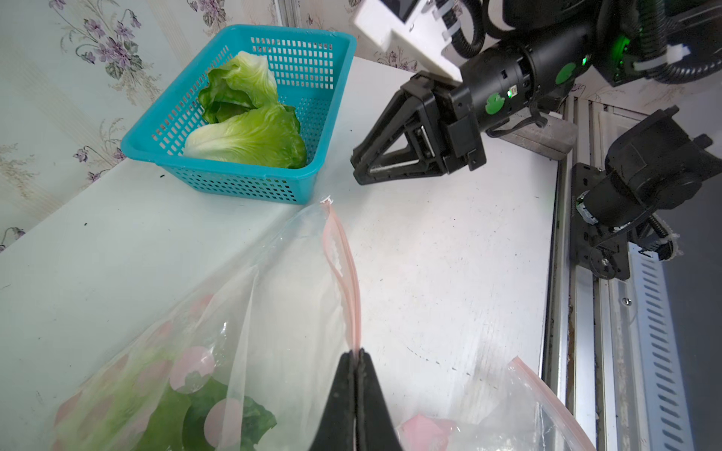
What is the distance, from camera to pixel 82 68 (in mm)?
395

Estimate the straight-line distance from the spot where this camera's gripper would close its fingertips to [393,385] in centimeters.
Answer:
22.5

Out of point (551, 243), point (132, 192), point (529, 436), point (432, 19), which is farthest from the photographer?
point (132, 192)

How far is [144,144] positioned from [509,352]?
52.5 cm

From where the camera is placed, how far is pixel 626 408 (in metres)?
0.273

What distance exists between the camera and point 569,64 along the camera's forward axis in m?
0.189

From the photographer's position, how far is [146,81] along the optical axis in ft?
1.568

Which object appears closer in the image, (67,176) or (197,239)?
(197,239)

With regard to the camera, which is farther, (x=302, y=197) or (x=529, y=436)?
(x=302, y=197)

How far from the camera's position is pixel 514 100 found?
0.200 m

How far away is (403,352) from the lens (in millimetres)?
298

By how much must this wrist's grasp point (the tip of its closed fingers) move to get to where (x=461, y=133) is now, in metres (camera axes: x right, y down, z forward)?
(0.083, -0.115, 0.103)

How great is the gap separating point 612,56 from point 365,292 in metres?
0.303

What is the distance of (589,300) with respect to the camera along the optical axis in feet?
1.098

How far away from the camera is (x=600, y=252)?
35.9 cm

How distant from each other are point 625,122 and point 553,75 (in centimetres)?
53.7

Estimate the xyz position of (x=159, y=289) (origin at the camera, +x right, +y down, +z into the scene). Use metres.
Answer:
(-0.259, 0.084, 0.332)

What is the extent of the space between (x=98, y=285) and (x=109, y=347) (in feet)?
0.293

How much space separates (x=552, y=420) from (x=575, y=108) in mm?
584

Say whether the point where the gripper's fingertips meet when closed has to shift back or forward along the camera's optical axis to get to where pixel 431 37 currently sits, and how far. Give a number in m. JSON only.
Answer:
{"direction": "forward", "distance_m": 0.086}

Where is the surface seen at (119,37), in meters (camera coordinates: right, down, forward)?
(-0.398, -0.292, 0.424)

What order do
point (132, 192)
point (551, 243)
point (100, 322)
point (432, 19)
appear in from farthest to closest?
point (132, 192)
point (551, 243)
point (100, 322)
point (432, 19)

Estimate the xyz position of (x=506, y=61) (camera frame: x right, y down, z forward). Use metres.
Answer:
(0.115, -0.115, 0.194)

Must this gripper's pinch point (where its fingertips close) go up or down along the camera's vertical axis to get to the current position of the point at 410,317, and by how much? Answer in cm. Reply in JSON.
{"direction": "down", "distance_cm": 6.2}

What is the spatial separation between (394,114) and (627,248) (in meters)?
0.410

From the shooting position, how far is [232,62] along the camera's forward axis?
0.426 meters

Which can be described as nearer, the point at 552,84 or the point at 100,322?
the point at 552,84
